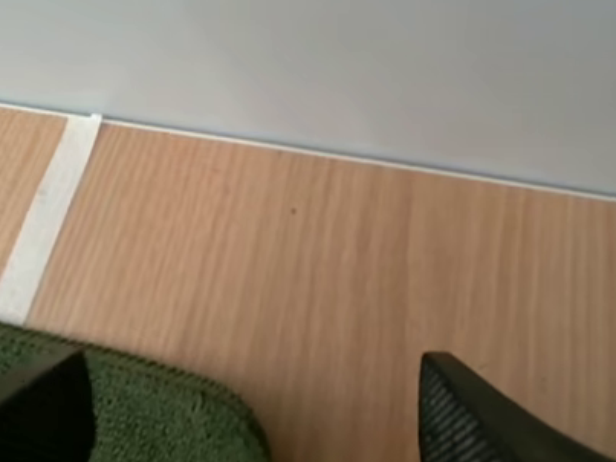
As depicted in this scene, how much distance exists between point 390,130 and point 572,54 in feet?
0.171

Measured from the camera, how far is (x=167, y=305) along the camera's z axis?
0.165 m

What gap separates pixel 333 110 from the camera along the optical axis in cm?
15.6

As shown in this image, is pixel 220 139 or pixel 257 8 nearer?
pixel 257 8

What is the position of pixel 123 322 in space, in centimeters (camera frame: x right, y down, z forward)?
(-5.1, 2.5, 16.5)

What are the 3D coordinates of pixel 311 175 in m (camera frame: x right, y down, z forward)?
(0.001, -0.016, 0.174)

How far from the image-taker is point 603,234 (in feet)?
0.519

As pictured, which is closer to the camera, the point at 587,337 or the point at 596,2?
the point at 596,2

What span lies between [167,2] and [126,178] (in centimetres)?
6.4

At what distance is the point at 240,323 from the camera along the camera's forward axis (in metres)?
0.161

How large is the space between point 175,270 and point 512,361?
9.4 centimetres

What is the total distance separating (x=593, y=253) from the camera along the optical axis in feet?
0.515

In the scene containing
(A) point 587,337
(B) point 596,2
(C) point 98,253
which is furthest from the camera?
(C) point 98,253

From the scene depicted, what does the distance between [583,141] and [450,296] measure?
5.2 centimetres

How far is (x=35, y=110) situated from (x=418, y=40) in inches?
5.12

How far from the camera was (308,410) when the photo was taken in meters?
0.152

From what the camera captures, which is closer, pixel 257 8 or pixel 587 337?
pixel 257 8

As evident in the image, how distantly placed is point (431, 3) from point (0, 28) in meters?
0.112

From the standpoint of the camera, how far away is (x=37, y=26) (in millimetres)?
150

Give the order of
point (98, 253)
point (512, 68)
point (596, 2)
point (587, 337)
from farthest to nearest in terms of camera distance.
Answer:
point (98, 253), point (587, 337), point (512, 68), point (596, 2)

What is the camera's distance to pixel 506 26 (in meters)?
0.116

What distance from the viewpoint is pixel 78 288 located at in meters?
0.170

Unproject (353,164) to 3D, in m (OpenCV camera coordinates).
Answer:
(0.013, -0.020, 0.173)
